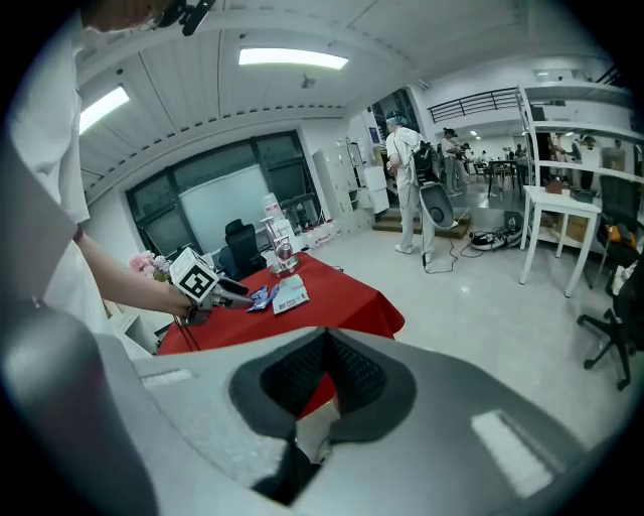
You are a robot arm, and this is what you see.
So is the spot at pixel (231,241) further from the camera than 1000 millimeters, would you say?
yes
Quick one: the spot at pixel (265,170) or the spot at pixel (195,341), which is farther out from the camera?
the spot at pixel (265,170)
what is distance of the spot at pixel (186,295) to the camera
244 millimeters
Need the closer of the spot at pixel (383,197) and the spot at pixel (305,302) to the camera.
the spot at pixel (305,302)
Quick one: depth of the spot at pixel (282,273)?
649 millimeters
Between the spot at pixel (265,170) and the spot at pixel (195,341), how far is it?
3039 millimeters
